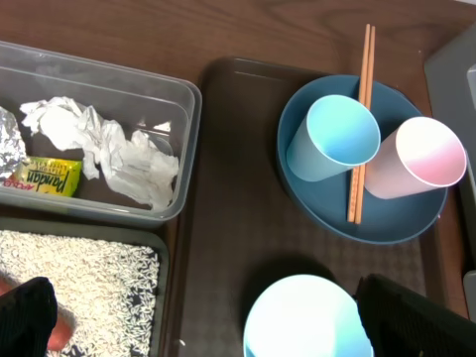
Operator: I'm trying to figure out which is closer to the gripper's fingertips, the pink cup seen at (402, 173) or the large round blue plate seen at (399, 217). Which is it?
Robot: the pink cup
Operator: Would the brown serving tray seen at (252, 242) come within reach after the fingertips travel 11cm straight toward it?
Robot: nope
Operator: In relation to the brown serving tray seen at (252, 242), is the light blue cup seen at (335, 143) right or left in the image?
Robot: right
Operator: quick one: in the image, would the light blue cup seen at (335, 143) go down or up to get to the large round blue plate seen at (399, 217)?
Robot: down
